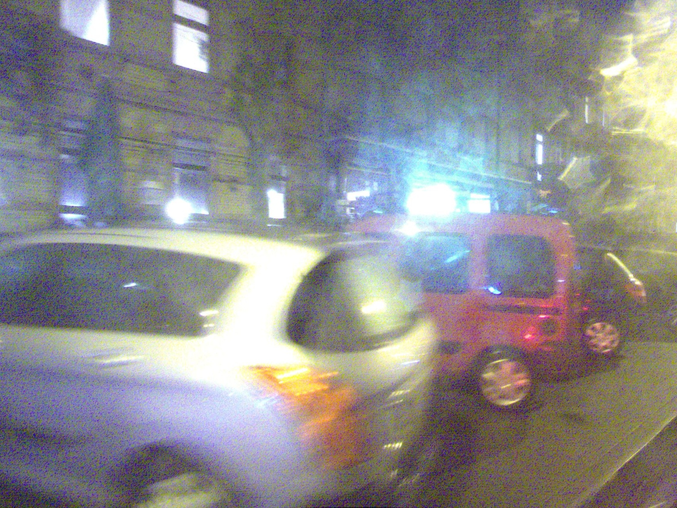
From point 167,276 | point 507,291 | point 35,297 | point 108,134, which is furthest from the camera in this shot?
point 108,134

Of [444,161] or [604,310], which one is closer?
[604,310]

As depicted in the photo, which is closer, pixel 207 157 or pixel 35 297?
pixel 35 297

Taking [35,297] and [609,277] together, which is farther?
[609,277]

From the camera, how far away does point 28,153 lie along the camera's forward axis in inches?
363

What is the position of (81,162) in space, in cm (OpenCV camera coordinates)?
(-490, -168, 824)

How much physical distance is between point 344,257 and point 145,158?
1013cm

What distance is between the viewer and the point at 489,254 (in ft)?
12.5

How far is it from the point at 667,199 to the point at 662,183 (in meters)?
1.54

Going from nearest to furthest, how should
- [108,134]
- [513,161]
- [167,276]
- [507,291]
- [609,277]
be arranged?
[167,276]
[507,291]
[609,277]
[108,134]
[513,161]

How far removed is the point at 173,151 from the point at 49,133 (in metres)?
2.83

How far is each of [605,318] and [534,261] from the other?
267 centimetres

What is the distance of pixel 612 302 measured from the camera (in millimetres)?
5439

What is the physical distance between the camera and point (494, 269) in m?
3.79

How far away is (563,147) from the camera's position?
24394 mm

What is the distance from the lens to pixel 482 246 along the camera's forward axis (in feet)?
12.6

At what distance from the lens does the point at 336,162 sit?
13.9m

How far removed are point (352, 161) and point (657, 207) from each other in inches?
1200

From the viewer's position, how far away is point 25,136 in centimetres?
913

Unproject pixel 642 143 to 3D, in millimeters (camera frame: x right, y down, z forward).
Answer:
(23942, -8368, 31884)

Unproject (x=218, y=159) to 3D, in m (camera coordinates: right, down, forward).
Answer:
(-3.26, -2.50, 11.65)

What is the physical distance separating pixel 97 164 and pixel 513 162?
18442 millimetres

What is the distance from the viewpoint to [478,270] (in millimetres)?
3793
